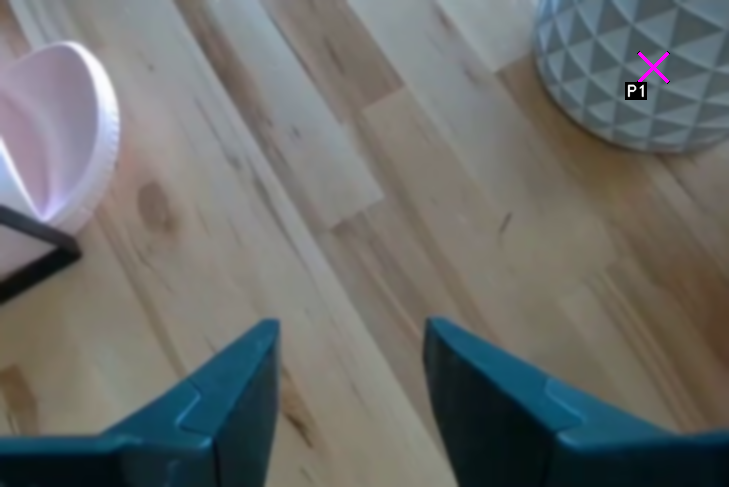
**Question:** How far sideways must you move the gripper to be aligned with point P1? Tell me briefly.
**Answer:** 128 mm right or so.

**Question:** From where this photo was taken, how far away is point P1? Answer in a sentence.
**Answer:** It's 190 mm away.

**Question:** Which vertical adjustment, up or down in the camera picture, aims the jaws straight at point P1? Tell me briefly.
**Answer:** Up, in its own frame.

